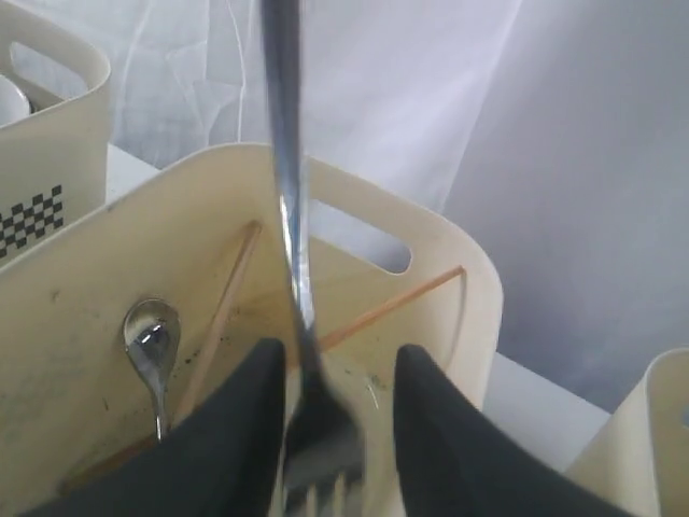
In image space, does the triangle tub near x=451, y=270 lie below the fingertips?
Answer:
no
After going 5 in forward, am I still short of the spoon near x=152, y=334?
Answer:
yes
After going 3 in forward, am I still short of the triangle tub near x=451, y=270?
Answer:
yes
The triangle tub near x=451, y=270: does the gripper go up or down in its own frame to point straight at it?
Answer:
down
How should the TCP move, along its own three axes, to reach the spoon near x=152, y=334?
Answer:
10.7 cm left, 8.7 cm down, 16.8 cm forward
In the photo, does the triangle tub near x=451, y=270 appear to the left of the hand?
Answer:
no
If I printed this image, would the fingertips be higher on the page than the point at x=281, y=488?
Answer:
yes
